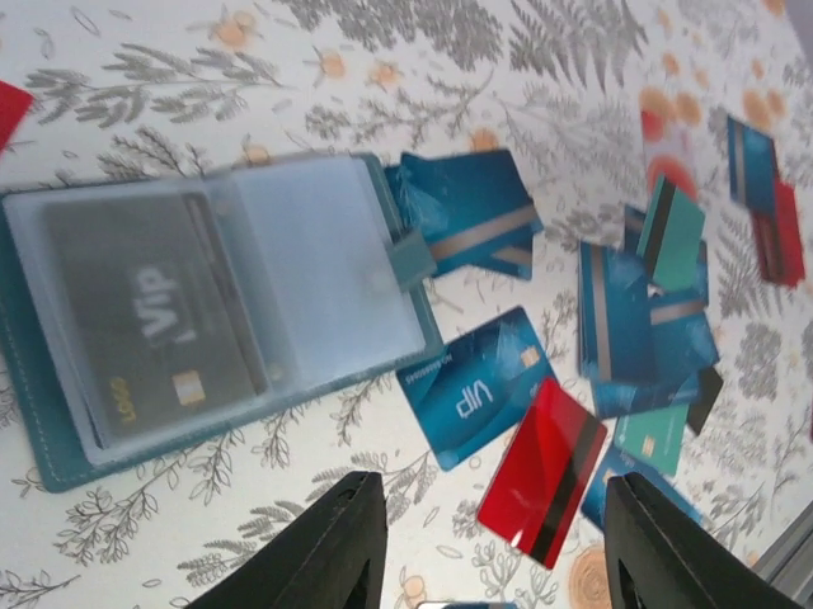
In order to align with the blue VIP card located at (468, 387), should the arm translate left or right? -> left
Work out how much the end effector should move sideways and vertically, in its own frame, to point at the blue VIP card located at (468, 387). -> 1.4 cm left, then 8.3 cm down
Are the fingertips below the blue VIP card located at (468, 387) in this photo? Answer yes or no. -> yes
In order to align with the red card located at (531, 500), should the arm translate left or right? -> right
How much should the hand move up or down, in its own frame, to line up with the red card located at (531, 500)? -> 13.8 cm down
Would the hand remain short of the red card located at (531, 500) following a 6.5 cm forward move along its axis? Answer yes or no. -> yes
